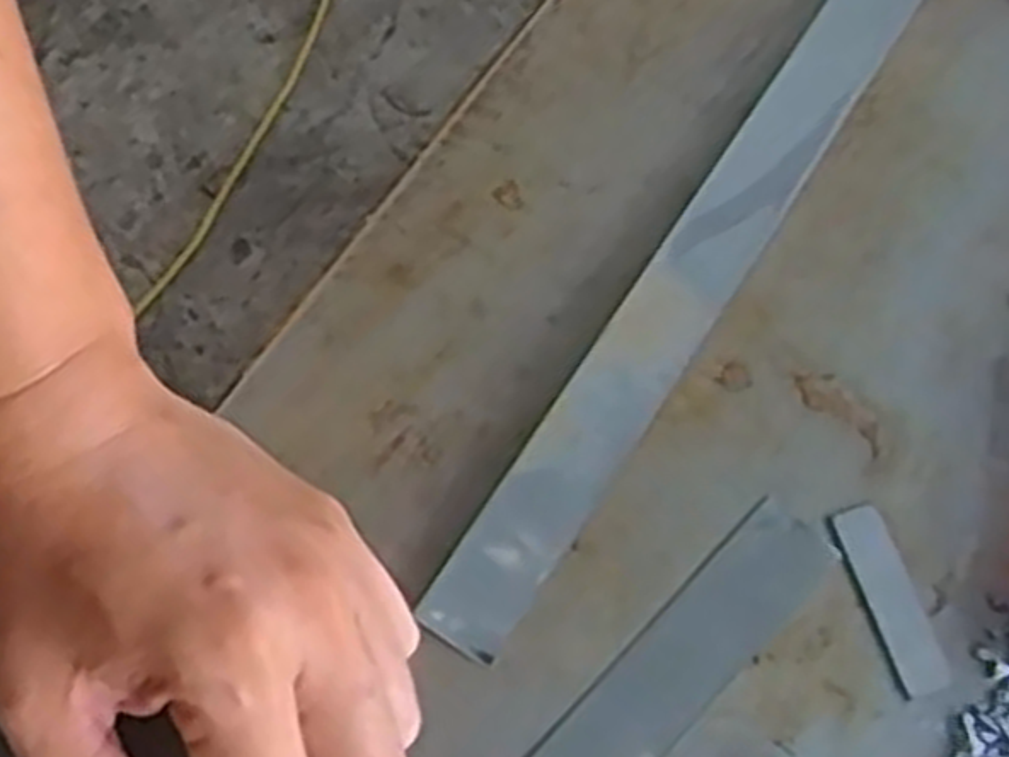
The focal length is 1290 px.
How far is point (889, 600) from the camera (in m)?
0.351
